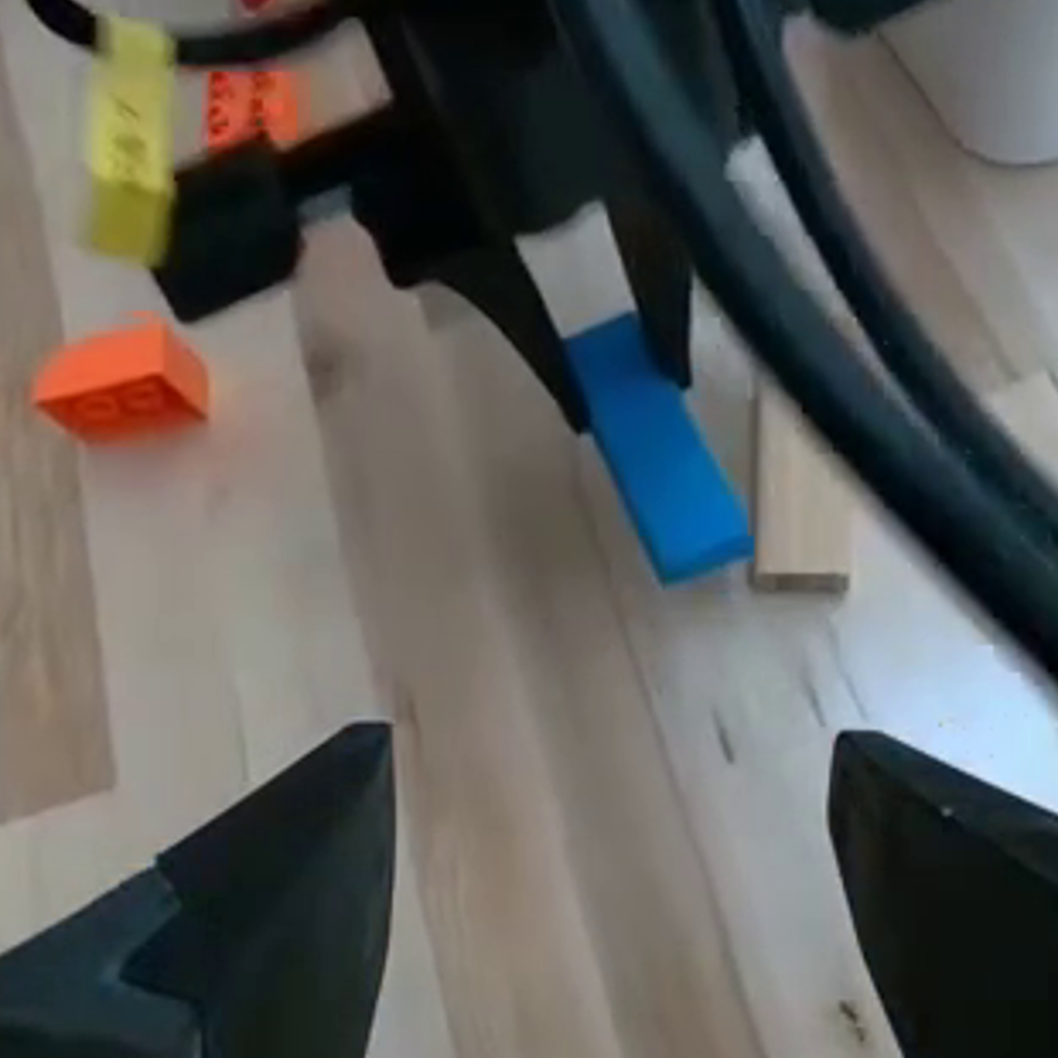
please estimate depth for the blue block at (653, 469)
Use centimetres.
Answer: 29
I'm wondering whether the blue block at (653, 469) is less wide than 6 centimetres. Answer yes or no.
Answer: yes
